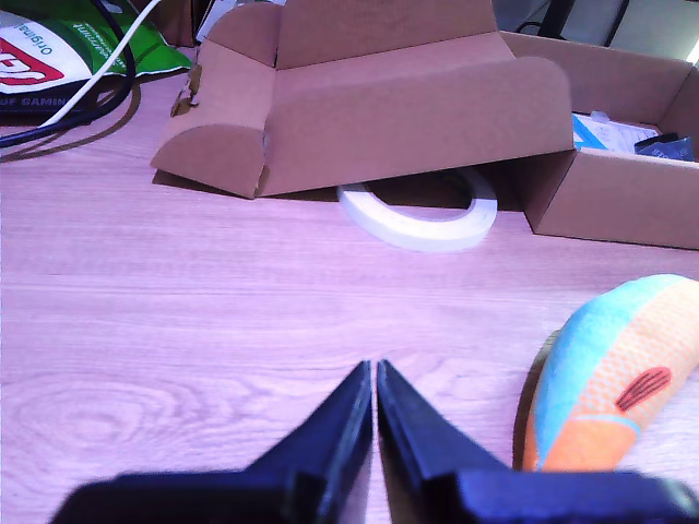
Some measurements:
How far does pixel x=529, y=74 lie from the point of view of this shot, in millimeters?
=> 268 mm
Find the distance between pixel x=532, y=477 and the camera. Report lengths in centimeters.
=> 5.7 cm
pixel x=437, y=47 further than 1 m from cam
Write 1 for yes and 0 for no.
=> 0
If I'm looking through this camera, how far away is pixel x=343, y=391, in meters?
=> 0.111 m
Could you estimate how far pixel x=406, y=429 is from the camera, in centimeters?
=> 9.3 cm
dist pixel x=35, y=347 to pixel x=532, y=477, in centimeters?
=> 22.7 cm
